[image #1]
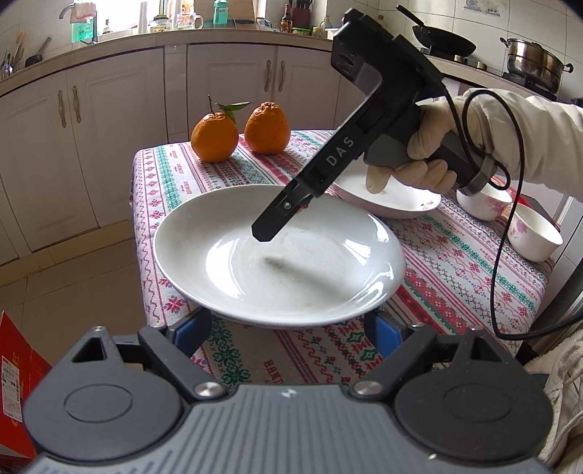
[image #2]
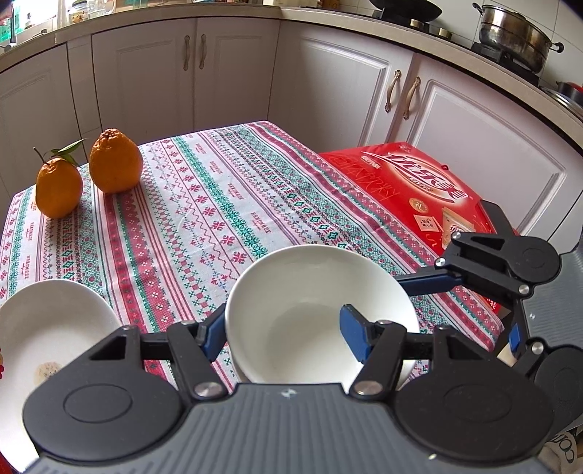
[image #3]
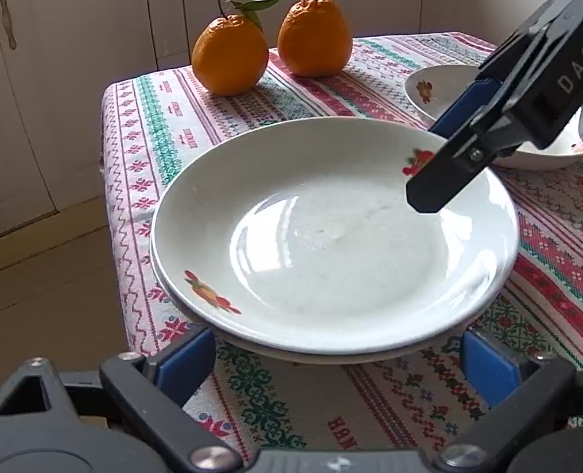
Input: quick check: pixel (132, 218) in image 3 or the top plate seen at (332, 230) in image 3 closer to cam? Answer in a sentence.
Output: I'd say the top plate seen at (332, 230) in image 3.
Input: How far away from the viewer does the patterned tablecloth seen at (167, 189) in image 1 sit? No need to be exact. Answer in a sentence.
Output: It's about 333 mm away.
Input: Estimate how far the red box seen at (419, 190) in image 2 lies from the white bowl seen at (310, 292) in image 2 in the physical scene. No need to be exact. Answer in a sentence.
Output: The distance is about 410 mm.
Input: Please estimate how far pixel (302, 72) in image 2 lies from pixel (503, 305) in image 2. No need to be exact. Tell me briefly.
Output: 1083 mm or so.
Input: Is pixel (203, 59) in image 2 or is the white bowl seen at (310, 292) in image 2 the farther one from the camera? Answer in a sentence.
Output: Pixel (203, 59) in image 2 is more distant.
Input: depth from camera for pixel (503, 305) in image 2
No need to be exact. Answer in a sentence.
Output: It's roughly 126 mm from the lens.
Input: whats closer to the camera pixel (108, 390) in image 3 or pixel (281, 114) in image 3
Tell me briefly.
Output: pixel (108, 390) in image 3
